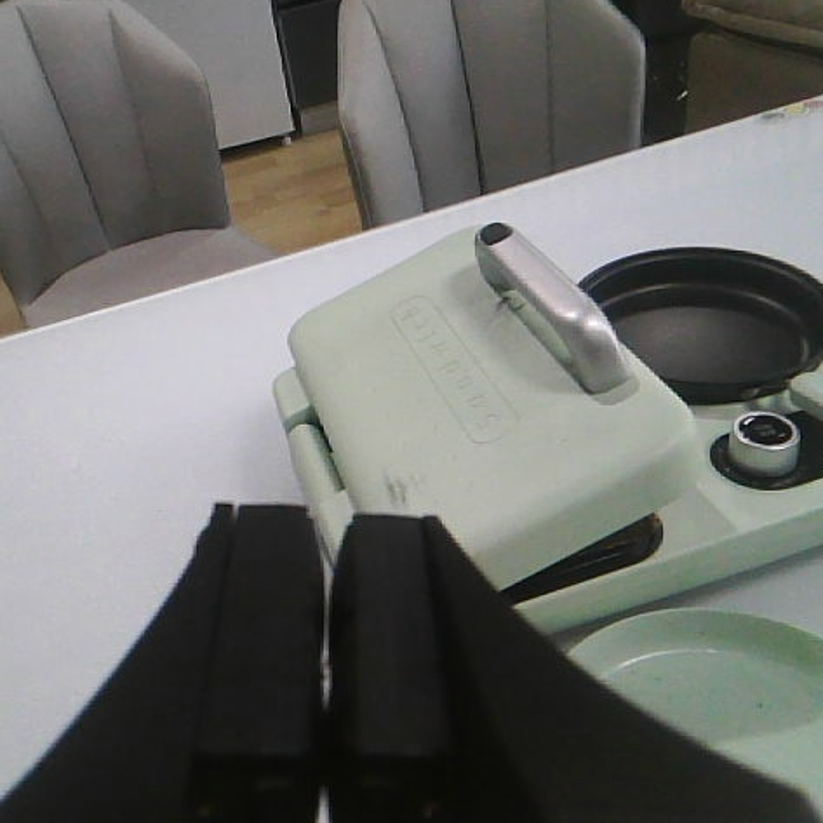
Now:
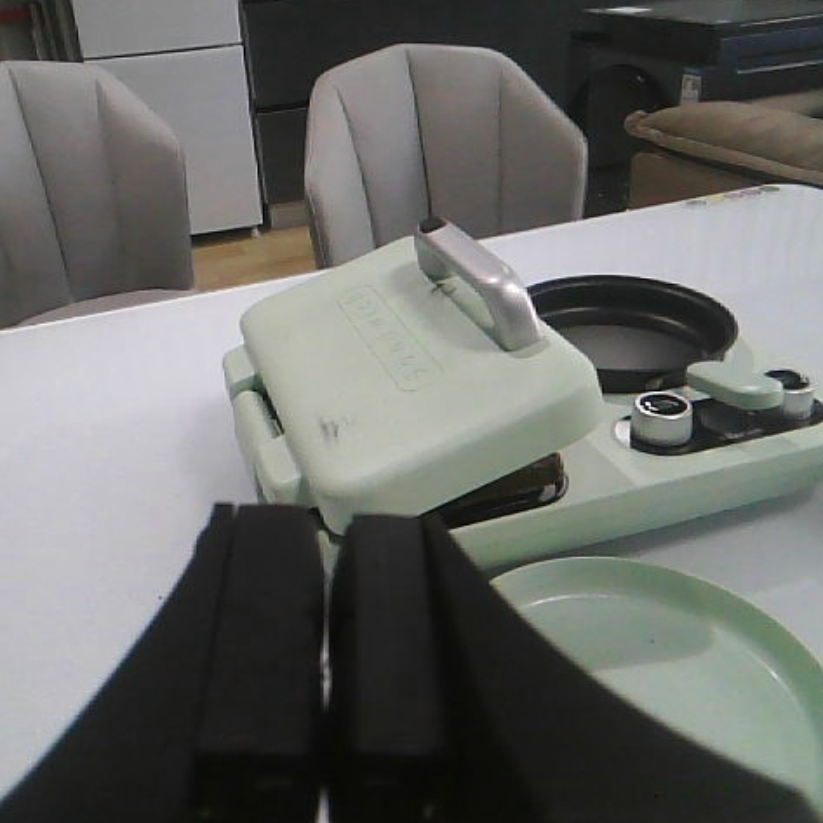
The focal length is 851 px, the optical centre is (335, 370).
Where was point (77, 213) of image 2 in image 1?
[104, 156]
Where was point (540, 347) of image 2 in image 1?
[628, 388]
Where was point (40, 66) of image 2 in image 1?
[52, 1]
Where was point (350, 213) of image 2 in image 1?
[389, 143]
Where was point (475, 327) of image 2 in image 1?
[551, 359]
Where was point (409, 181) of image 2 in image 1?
[450, 101]
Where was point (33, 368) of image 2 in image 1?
[77, 371]
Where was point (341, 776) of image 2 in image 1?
on the gripper
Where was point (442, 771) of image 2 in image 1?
on the gripper
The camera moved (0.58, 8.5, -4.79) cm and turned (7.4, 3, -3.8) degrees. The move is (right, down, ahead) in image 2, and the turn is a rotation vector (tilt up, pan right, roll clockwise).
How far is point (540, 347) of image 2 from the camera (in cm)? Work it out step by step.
Match in image 1: (628, 388)
Lens distortion: small
With the camera's turn undone = (628, 388) rotated by (-7.4, -3, 3.8) degrees = (577, 516)
Shift in y = 516 - 347 = 169 px
Pixels from centre = 516 - 370 = 146 px
Depth = (focal length · move down - pixels from centre · move ahead) / shift = (851 · 8.5 - 146 · (-4.79)) / 169 = (7233.5 - (-699.34)) / 169 = 7932.84 / 169 = 46.9 cm
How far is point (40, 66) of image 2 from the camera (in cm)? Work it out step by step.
Match in image 1: (52, 1)
Lens distortion: small
With the camera's turn undone = (52, 1) rotated by (-7.4, -3, 3.8) degrees = (37, 102)
Shift in y = 102 - 66 = 36 px
Pixels from centre = 102 - 370 = -268 px
Depth = (focal length · move down - pixels from centre · move ahead) / shift = (851 · 8.5 - (-268) · (-4.79)) / 36 = (7233.5 - 1283.72) / 36 = 5949.78 / 36 = 165.3 cm
